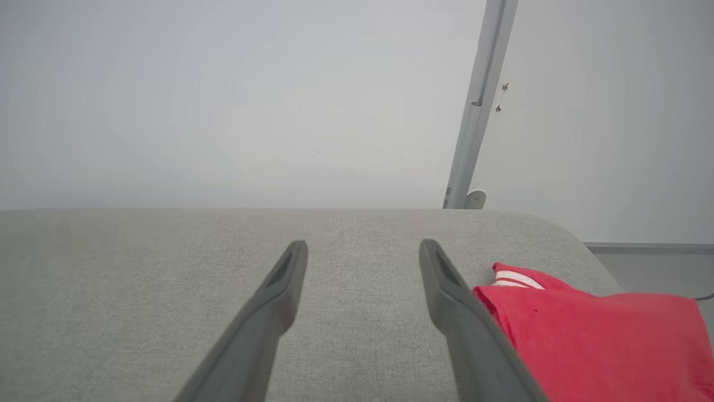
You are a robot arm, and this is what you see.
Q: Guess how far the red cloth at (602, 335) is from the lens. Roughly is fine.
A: 20 centimeters, roughly.
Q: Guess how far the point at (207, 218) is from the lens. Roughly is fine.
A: 39 centimeters, roughly.
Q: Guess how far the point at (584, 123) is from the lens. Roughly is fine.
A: 58 centimeters, roughly.
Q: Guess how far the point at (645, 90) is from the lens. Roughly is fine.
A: 54 centimeters, roughly.
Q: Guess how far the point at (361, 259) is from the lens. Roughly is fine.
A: 32 centimeters, roughly.
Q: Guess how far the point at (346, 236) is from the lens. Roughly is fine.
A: 36 centimeters, roughly.
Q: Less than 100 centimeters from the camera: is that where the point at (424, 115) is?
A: yes
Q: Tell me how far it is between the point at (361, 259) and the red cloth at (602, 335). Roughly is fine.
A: ~22 centimeters
